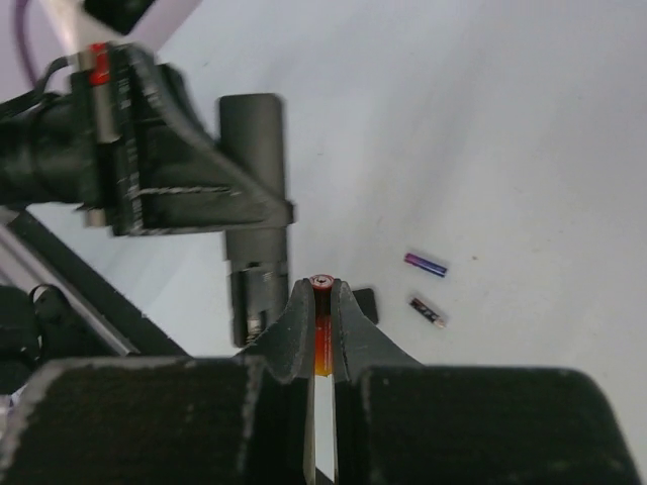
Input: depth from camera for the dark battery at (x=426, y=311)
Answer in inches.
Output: 14.8 inches
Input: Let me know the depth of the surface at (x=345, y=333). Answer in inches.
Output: 3.7 inches
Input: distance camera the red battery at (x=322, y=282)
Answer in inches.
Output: 5.5 inches
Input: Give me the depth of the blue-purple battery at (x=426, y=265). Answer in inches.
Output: 15.4 inches
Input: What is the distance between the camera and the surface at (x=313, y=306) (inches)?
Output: 4.5 inches
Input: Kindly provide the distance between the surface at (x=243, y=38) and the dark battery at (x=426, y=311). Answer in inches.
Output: 19.0 inches
